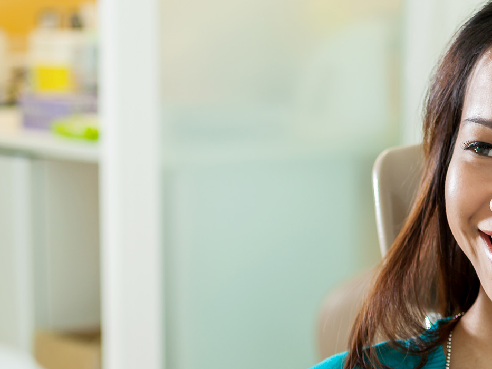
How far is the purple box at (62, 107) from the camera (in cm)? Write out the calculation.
Edges: (20, 110), (96, 111)
Real size ≈ 20.3 cm
Apparent size = √((96 - 20)² + (111 - 110)²) = 76 px
Focal length ≈ 880 px
Depth = focal length × real size / apparent size = 880 × 20.3 / 76 = 235.1 cm
